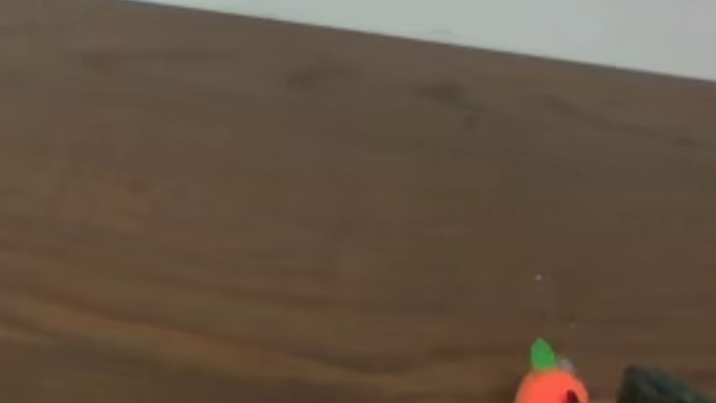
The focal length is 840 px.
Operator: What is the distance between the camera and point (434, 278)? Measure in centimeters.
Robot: 40.0 cm
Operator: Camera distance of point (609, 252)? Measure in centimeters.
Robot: 44.4 cm
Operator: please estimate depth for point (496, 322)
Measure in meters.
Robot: 0.384 m
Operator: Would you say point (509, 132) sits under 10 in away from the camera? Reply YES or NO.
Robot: NO
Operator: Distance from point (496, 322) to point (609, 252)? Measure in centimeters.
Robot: 9.1 cm
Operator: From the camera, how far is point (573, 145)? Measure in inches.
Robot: 20.9 in
